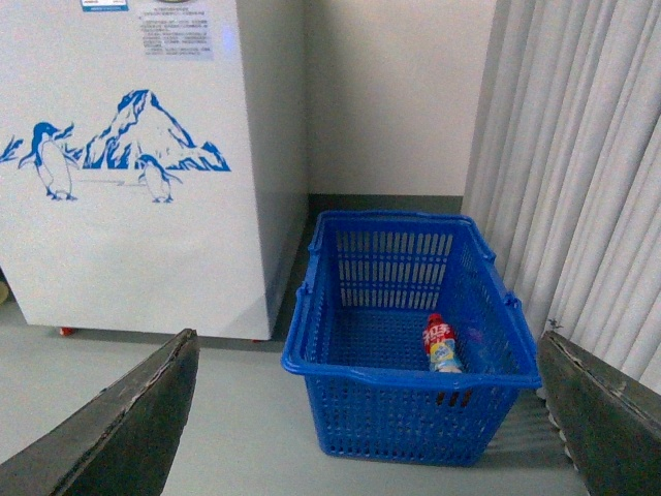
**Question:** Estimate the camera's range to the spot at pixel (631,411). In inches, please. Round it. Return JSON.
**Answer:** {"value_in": 3}

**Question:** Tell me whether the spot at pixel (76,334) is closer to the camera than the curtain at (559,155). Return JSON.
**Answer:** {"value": false}

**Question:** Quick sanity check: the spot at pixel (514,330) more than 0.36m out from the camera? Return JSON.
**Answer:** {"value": true}

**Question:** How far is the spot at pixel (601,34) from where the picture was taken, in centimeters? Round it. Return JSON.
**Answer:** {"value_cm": 52}

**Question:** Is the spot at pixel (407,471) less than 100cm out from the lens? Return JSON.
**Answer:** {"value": true}

